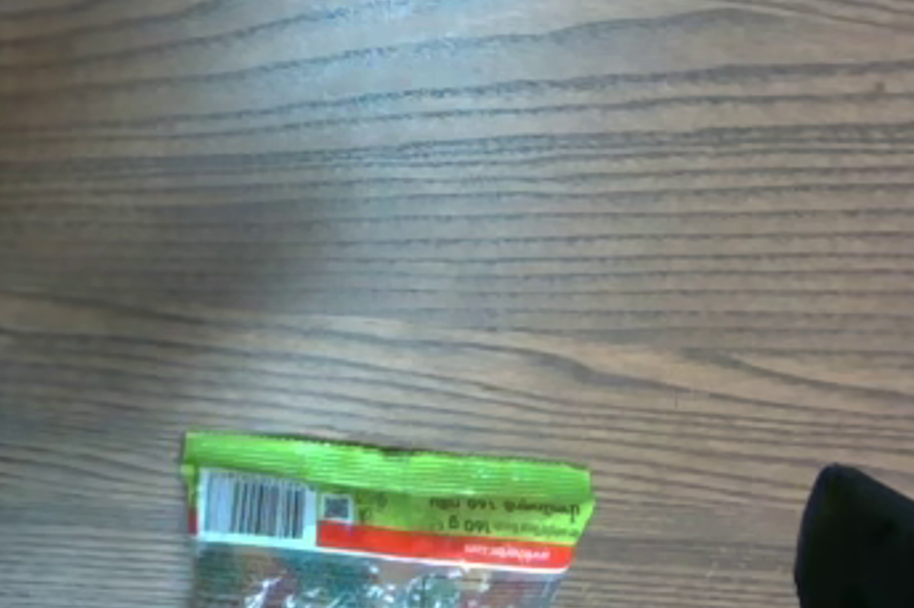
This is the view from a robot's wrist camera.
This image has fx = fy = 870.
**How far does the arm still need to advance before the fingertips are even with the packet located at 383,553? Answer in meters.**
About 0.149 m

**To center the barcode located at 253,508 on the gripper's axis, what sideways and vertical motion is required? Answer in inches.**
Left by 1.0 in, then down by 5.9 in

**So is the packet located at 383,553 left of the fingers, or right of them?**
Right

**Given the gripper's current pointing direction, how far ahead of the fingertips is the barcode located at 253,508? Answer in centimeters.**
About 14.9 cm

